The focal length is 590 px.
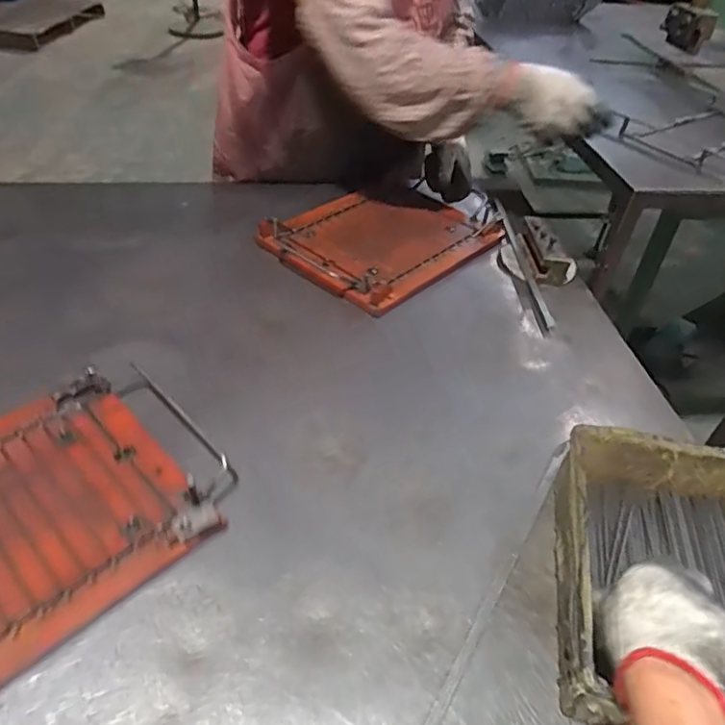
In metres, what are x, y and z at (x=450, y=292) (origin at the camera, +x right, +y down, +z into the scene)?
(0.123, -0.097, 0.821)

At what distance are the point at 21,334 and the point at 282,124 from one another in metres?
0.51

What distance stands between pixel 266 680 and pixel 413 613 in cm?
12.6

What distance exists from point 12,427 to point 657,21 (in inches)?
62.33

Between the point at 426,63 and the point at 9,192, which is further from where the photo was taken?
the point at 9,192

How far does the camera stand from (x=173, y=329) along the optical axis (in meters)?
0.71

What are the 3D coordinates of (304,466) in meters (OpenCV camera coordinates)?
(-0.058, 0.105, 0.591)

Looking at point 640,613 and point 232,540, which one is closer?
point 640,613

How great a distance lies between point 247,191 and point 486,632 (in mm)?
804

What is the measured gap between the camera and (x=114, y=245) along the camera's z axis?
2.809 ft

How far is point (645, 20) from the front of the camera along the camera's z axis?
142.6 centimetres

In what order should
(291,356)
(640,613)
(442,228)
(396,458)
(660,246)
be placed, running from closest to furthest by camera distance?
(640,613) < (396,458) < (291,356) < (442,228) < (660,246)

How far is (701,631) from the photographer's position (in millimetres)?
382

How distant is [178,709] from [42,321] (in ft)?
1.62

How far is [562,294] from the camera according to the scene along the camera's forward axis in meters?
0.86

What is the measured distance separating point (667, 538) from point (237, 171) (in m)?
0.86

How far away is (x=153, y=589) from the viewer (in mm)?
482

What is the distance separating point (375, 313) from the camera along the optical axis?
2.510ft

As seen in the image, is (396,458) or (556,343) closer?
(396,458)

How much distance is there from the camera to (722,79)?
1.22 metres

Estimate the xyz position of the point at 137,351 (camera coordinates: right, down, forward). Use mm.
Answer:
(-262, -13, 682)

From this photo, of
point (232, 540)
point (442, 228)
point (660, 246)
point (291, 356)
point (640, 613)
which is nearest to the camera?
point (640, 613)

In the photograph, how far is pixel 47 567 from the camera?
482mm
